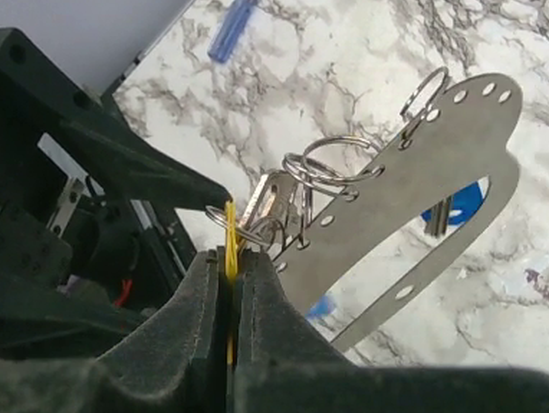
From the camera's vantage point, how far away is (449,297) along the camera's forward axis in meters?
0.409

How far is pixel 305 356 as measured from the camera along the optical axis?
0.258 ft

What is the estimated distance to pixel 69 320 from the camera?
8.54 inches

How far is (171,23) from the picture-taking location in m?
0.733

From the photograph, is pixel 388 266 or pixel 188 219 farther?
pixel 188 219

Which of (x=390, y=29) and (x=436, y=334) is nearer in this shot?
(x=436, y=334)

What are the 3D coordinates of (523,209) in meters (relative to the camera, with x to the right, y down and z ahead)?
(0.175, 0.002, 0.399)

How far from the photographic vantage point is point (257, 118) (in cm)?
57.1

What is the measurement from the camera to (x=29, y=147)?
0.821 ft

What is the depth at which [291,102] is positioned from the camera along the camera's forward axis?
0.553 m

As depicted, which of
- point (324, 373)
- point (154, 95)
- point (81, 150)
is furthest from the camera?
point (154, 95)

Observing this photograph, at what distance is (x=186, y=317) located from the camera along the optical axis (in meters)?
0.096

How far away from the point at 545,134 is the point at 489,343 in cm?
15.4

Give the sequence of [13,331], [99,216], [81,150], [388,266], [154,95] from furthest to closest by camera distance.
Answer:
[154,95] → [99,216] → [388,266] → [81,150] → [13,331]

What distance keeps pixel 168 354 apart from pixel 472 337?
1.157ft

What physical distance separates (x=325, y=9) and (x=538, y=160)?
0.270 meters

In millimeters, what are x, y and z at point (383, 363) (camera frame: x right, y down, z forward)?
(80, 116, 421)

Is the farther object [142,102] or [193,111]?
[142,102]

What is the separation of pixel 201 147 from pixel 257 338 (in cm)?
52.9

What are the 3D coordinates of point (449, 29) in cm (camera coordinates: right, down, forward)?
(14.9, -15.1, 47.8)

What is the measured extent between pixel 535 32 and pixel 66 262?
38.0cm

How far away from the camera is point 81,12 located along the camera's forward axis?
2.292 ft

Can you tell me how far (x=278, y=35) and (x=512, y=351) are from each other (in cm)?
38.5
